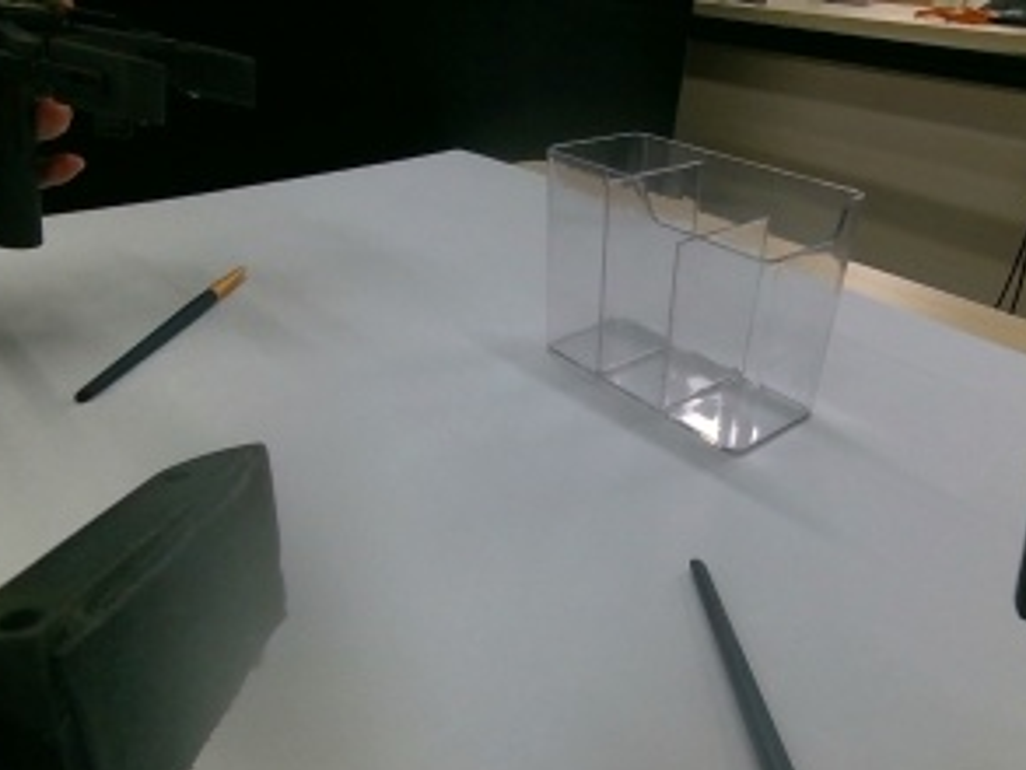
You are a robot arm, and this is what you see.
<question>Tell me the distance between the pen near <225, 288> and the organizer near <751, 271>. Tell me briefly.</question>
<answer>Around 30.9 cm, point to point.</answer>
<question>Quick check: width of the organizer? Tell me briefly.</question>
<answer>About 13.0 cm.</answer>
